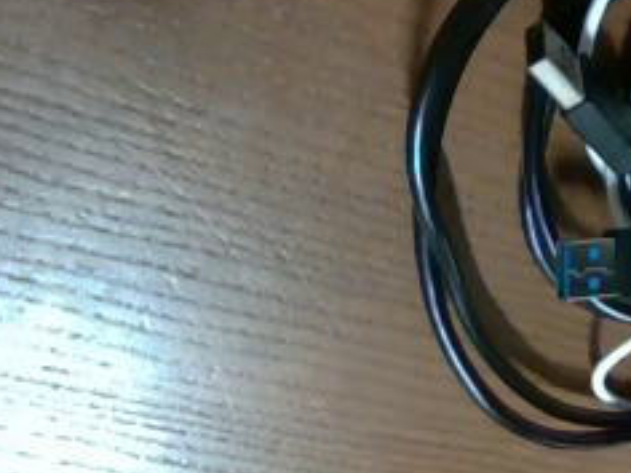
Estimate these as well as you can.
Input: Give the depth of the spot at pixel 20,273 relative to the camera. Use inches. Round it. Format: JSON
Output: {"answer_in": 7}
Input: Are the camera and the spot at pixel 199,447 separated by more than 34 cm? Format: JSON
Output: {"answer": false}
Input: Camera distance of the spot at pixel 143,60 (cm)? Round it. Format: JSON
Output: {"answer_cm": 16}
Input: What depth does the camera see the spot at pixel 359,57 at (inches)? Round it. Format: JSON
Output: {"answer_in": 7}
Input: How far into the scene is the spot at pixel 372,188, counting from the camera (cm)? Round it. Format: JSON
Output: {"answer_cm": 18}
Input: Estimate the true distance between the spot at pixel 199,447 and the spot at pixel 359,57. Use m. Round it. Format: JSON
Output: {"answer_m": 0.09}
